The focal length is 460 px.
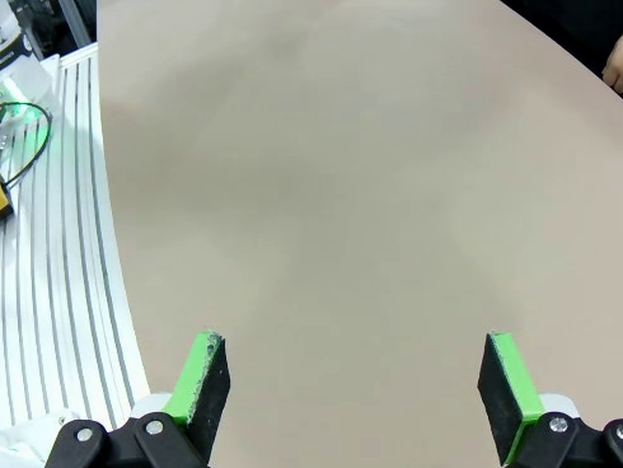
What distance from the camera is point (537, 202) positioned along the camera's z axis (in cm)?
39.1

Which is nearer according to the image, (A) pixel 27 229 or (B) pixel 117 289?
(B) pixel 117 289

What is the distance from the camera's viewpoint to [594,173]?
404mm

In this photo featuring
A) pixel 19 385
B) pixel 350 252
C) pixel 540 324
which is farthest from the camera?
pixel 19 385

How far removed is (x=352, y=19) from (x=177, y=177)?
33.7cm

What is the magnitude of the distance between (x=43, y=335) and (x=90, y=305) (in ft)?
0.267

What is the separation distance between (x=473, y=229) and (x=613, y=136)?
0.227 metres

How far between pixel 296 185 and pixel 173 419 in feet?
1.140

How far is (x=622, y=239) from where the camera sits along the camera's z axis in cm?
35.9

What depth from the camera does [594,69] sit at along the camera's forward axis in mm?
706

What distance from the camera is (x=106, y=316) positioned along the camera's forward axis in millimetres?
536

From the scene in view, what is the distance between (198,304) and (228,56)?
0.348 meters

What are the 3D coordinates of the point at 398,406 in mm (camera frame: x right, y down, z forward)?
(61, 123, 308)

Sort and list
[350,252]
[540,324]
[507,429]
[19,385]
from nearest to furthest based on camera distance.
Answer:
[507,429]
[540,324]
[350,252]
[19,385]

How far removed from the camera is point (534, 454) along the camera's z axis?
7.8cm

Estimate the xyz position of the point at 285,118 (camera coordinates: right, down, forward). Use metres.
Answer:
(-0.029, -0.124, 0.484)

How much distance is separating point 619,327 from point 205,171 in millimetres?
412

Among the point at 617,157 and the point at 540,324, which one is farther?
the point at 617,157

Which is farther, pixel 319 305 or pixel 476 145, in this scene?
pixel 476 145

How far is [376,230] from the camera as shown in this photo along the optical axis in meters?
0.393

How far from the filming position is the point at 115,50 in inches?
24.32

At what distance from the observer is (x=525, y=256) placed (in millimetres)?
362

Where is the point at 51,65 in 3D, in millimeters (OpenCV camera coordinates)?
(-601, -378, 887)
